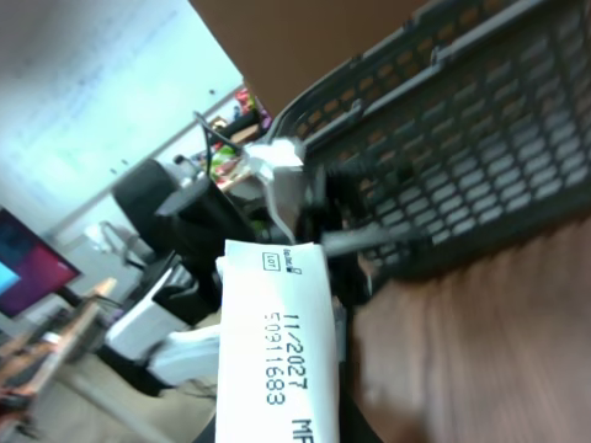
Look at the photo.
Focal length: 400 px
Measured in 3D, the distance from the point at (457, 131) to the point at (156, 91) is 2566 millimeters.
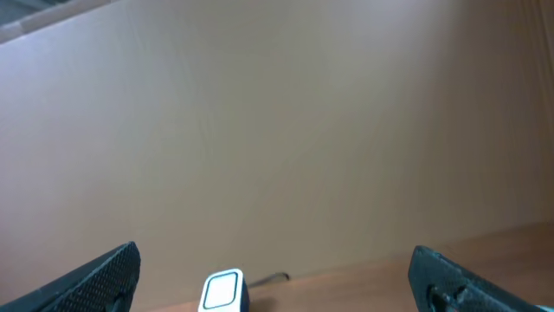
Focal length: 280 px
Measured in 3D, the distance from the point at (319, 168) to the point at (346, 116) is 130 millimeters.
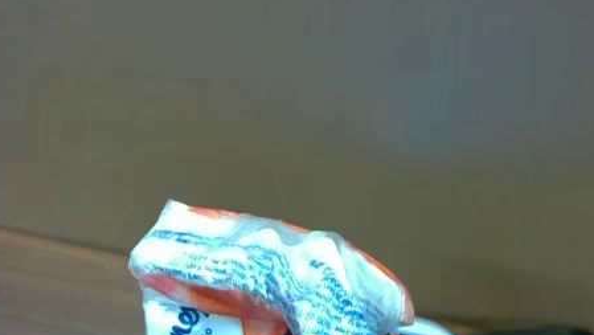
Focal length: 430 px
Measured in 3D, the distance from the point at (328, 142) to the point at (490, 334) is 170 millimeters.
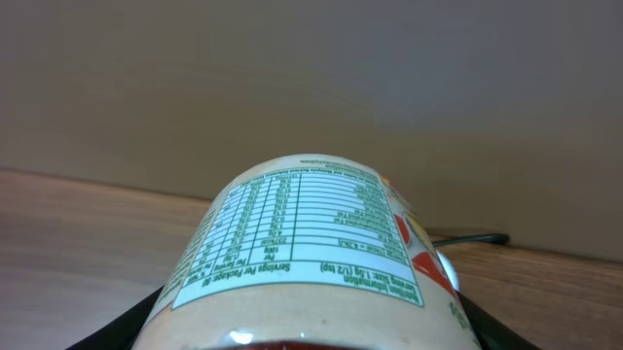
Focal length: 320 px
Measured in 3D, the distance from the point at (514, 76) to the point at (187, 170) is 276 millimeters.
